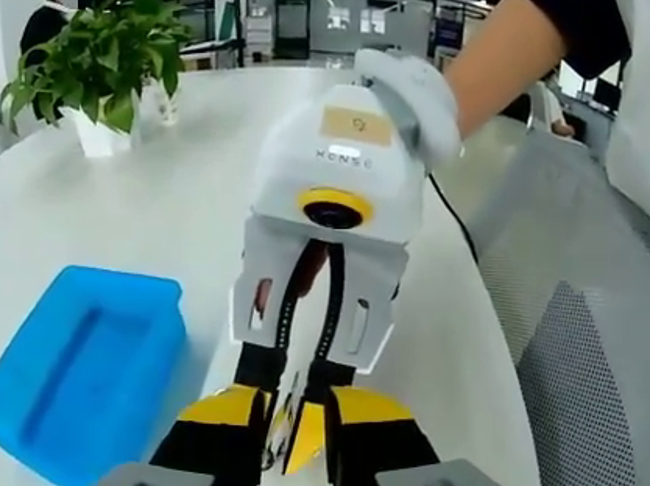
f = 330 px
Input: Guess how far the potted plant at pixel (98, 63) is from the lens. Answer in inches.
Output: 15.3
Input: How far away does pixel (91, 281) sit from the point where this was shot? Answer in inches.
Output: 8.9
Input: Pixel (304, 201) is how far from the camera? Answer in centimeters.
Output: 11.7
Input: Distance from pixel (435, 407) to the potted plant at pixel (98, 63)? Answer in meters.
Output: 0.639
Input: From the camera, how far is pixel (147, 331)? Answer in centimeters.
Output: 24.0
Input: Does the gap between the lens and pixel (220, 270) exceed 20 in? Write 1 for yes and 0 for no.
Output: 0
